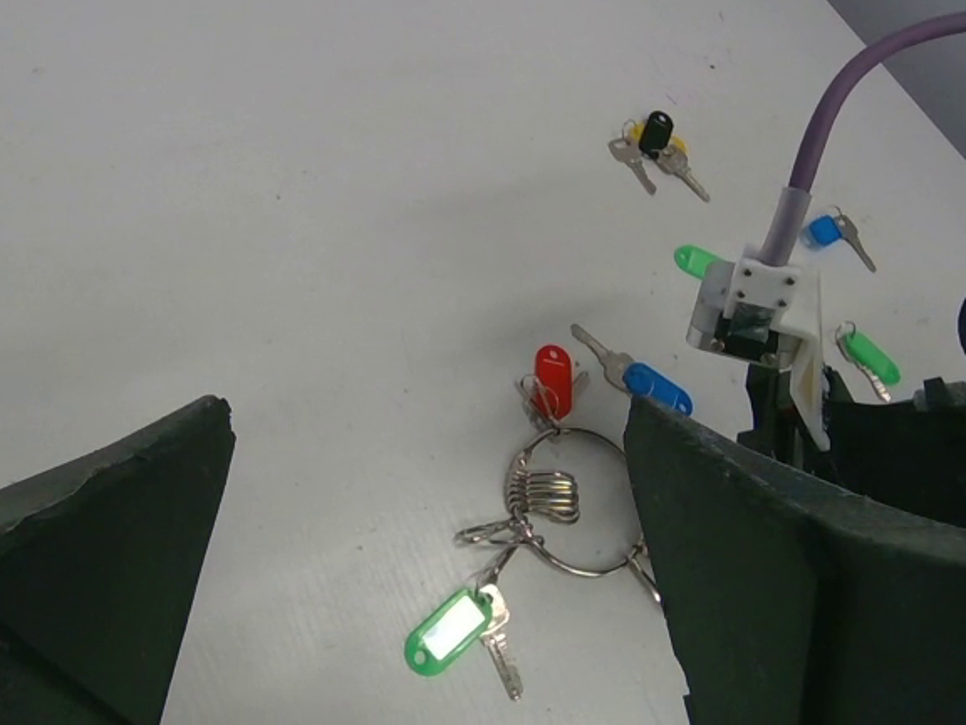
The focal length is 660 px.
### The green-tagged key at (460, 620): how long?
4.8 cm

### Find the depth of the green-capped key at (691, 259).
46.7 cm

### What's the actual width across the green-tagged key at (460, 620)?
2.2 cm

### How far back from the lens is the green-tagged key at (460, 620)?
31.8 cm

